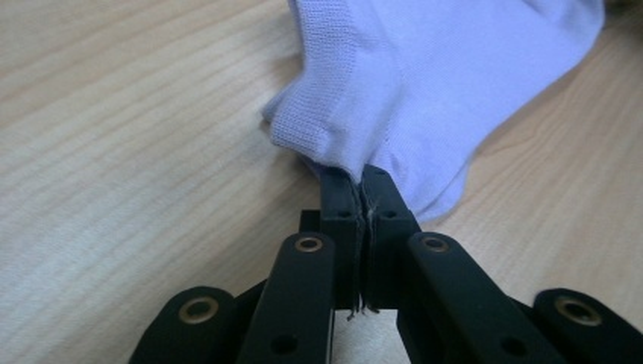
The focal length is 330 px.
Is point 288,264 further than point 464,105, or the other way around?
point 464,105

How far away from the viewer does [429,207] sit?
0.105 metres

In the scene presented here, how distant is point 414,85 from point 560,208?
0.259 feet

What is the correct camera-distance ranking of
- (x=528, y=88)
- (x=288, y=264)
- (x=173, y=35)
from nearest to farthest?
1. (x=288, y=264)
2. (x=173, y=35)
3. (x=528, y=88)

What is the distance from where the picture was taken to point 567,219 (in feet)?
0.436

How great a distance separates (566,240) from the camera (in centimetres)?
12.9

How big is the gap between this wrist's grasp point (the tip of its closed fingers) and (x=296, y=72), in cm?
5.7

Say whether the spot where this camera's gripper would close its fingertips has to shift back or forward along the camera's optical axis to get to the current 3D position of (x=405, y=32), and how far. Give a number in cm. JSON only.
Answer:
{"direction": "forward", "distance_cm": 2.6}

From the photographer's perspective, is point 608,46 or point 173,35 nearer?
point 173,35

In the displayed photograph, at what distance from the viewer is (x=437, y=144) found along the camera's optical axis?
11.6 cm

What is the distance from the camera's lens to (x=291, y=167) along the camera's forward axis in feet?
0.375

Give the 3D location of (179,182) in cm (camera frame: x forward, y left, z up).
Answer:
(10.4, 4.5, 0.0)

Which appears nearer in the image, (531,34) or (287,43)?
(287,43)

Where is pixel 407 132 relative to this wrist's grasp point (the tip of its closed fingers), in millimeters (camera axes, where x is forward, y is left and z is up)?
(1, -20, 25)

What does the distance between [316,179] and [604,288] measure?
11.8 cm

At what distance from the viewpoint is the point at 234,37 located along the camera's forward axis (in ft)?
0.423

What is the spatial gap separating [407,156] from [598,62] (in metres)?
0.152

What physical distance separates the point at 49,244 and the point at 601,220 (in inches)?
7.78

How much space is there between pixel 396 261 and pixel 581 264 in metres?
0.099

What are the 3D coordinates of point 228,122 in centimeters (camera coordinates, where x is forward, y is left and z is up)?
(11.5, 3.3, 2.1)

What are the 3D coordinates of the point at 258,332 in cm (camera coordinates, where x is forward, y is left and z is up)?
(4.9, 0.9, -2.2)

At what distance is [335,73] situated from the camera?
3.93 inches

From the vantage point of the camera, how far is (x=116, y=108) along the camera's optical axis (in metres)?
0.108

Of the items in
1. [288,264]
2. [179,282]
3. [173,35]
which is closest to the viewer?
[288,264]

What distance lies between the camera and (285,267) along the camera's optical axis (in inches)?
2.46

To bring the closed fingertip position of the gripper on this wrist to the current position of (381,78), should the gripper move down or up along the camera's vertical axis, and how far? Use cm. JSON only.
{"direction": "up", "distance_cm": 4.1}
